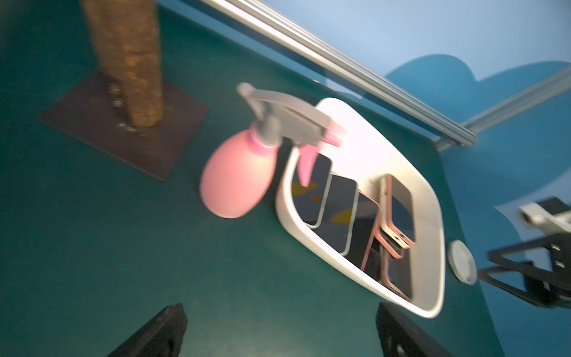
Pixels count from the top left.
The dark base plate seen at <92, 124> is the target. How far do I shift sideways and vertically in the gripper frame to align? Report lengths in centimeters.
Left by 23.3 centimeters, up by 4.5 centimeters.
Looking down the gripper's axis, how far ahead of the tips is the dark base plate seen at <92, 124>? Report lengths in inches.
Approximately 7.6 inches.
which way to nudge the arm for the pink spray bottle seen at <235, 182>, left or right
Left.
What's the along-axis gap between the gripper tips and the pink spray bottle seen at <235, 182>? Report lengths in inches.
Approximately 5.4 inches.
